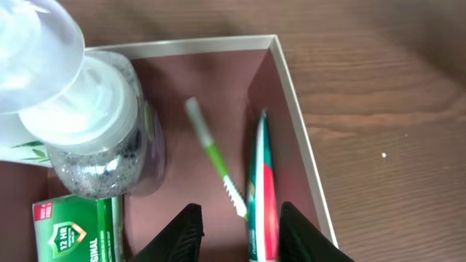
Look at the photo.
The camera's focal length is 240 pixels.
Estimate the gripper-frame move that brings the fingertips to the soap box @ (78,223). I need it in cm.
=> left by 10.9 centimeters, down by 5.7 centimeters and forward by 4.8 centimeters
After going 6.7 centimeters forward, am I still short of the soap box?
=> nope
